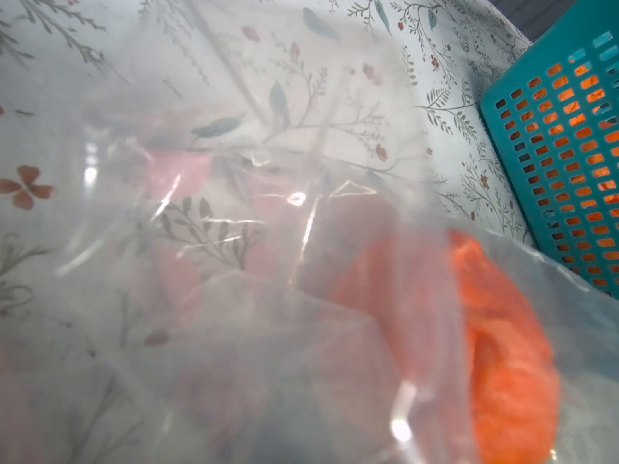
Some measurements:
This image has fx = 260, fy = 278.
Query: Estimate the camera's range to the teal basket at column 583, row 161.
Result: 22.7 centimeters
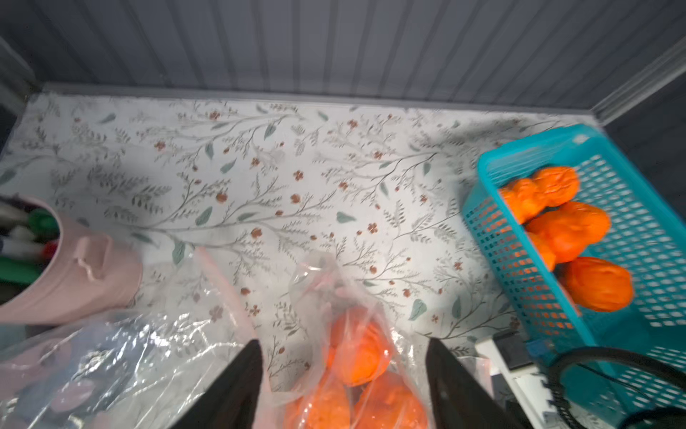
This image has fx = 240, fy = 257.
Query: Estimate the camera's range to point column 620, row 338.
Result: 36.6 centimeters
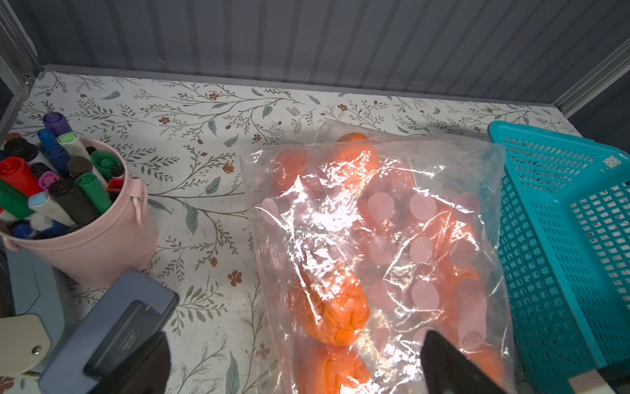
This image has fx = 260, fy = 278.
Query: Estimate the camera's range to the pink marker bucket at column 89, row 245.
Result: 19.7 centimeters
